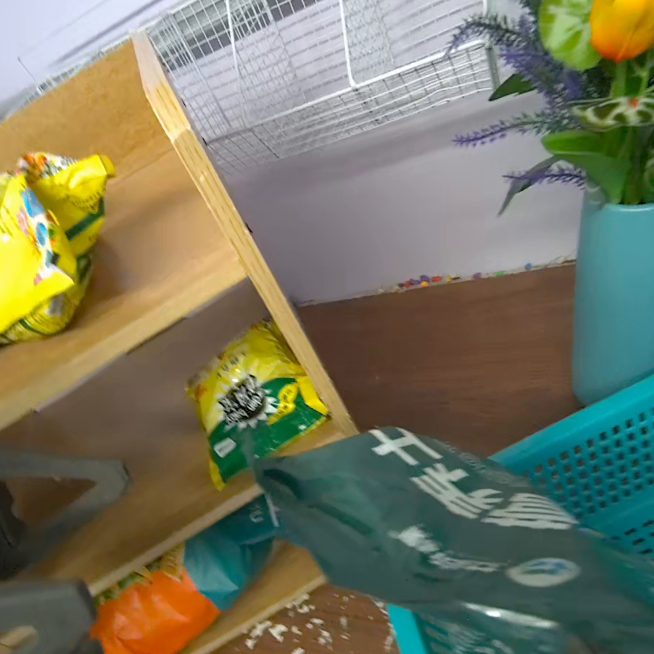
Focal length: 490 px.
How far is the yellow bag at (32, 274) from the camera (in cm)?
27.7
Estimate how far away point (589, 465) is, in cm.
36.1
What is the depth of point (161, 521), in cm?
38.1
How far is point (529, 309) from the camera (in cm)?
60.5
